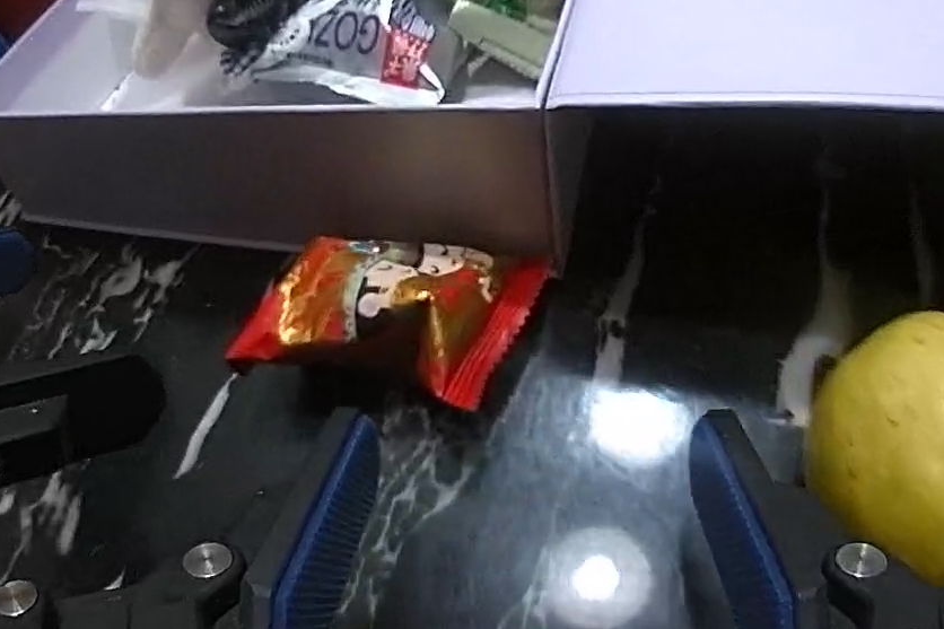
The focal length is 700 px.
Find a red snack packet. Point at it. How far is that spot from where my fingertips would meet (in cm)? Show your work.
Where the fingertips would meet: pixel (540, 429), depth ~ 12.9 cm
Red snack packet: pixel (438, 315), depth ~ 14.8 cm
Ahead = object depth - fingertip depth = 14.8 - 12.9 = 1.9 cm
Right of the fingertips ~ -2.2 cm
Down from the fingertips ~ -2.0 cm
Total distance = sqrt(ahead**2 + right**2 + down**2) = sqrt(1.9**2 + (-2.2)**2 + (-2.0)**2) = 3.5 cm
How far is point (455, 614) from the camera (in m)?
0.135
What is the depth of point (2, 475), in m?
0.080
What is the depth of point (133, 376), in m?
0.108
